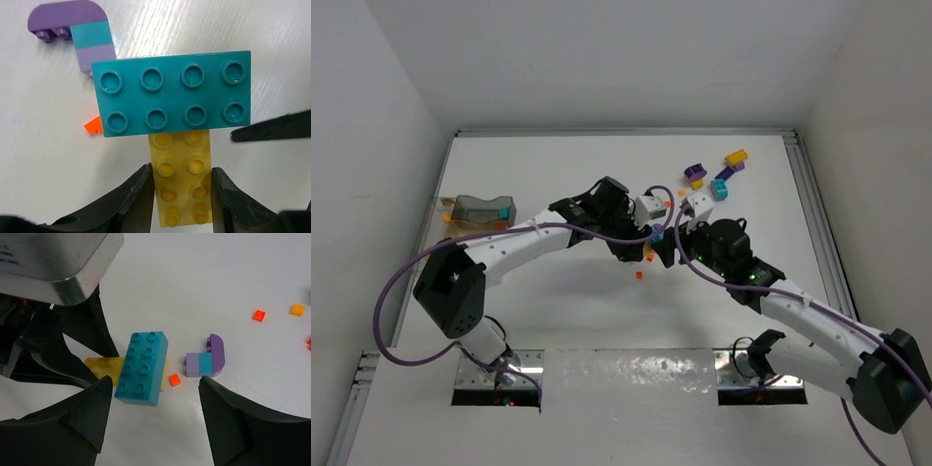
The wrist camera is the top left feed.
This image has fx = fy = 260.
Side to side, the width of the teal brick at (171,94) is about 1.2 in.
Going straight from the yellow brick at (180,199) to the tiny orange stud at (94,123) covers 5.4 in.
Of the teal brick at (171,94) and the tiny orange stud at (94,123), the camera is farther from the tiny orange stud.
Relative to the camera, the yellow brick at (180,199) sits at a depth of 5.6 in.
